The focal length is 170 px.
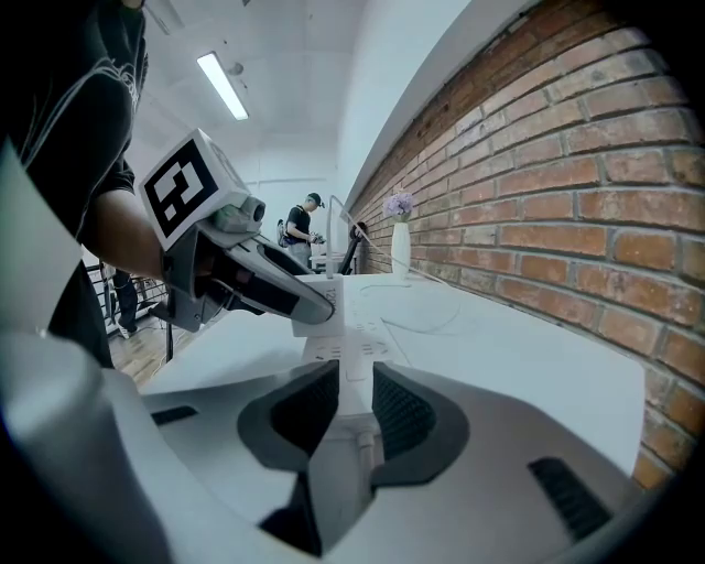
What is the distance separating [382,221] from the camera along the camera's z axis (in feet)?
3.692

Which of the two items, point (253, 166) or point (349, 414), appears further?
point (253, 166)

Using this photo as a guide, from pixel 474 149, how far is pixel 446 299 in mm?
430

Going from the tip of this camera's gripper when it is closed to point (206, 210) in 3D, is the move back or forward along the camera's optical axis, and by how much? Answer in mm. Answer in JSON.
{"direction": "back", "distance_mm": 23}

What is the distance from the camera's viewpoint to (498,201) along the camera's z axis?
0.299m

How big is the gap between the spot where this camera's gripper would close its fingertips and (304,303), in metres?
0.055

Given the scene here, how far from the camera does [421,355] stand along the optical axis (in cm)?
18.1

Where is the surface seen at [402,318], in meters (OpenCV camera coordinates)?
(0.087, 0.067, 0.283)

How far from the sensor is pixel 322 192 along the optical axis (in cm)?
276.7

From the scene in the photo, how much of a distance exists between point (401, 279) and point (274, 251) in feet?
1.724

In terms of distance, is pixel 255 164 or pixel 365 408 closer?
pixel 365 408

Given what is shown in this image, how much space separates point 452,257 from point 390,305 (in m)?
0.306

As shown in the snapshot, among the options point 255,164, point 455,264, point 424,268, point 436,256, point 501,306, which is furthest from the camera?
point 255,164

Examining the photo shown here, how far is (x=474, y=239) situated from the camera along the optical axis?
0.393 m

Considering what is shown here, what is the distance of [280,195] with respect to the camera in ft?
8.688

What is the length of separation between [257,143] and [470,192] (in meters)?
3.694

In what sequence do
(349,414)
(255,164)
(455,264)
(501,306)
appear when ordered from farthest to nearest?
1. (255,164)
2. (455,264)
3. (501,306)
4. (349,414)

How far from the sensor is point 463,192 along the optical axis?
408 millimetres

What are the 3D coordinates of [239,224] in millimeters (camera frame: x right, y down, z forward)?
(-97, -48, 121)

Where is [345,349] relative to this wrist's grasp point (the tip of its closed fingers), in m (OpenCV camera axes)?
(-0.001, 0.013, 0.045)

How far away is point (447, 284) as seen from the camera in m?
0.515

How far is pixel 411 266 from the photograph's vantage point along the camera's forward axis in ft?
2.512

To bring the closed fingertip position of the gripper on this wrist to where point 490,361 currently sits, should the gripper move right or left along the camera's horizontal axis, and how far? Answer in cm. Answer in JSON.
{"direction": "right", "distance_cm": 16.8}

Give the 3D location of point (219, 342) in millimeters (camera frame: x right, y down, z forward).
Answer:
(-196, 90, 196)

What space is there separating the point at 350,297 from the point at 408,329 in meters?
0.182

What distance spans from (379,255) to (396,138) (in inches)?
30.38

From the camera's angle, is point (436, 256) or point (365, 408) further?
point (436, 256)
